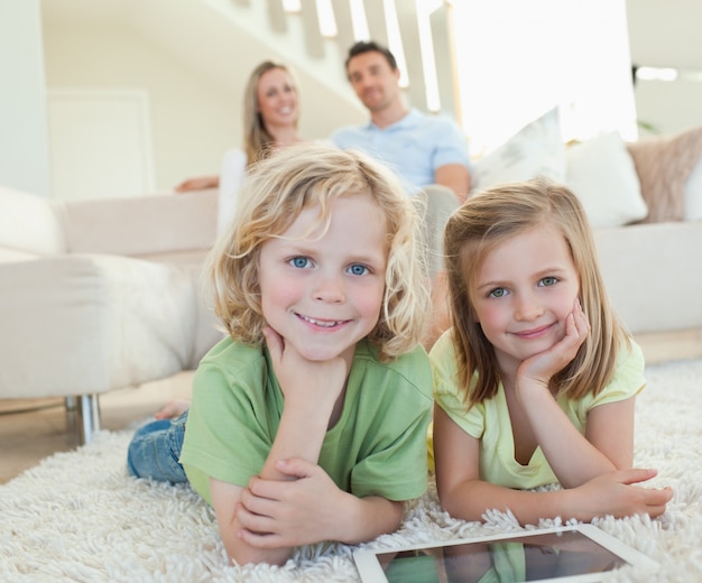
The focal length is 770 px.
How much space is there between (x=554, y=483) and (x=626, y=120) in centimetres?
425

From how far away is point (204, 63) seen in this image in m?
5.70

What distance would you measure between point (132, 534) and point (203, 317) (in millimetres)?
1319

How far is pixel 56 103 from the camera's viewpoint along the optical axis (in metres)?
5.82

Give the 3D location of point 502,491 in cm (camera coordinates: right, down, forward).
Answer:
(17, 23, 87)

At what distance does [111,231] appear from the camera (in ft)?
8.92

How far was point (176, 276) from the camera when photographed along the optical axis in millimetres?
2094

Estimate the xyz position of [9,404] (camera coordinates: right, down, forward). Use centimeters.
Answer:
(-108, 36, 243)

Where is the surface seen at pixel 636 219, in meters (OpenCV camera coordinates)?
(0.90, -0.23, 2.42)

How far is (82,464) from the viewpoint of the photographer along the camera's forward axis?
4.47 ft

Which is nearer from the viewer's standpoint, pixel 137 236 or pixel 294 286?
pixel 294 286

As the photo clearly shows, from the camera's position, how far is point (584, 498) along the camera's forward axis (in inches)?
31.8

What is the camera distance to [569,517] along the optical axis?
0.81m

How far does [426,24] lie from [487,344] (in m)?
3.91

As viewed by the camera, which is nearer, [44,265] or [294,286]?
[294,286]

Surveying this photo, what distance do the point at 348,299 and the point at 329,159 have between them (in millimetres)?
165

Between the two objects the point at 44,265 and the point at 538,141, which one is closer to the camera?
the point at 44,265

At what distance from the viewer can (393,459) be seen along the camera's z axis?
85 centimetres

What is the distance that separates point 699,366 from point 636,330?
22 centimetres

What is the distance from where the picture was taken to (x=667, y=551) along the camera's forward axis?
2.30 feet

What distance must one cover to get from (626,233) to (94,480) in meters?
1.71

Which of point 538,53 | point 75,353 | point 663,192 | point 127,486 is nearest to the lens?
point 127,486

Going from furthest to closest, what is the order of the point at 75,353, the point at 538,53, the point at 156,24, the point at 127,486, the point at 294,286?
the point at 156,24
the point at 538,53
the point at 75,353
the point at 127,486
the point at 294,286
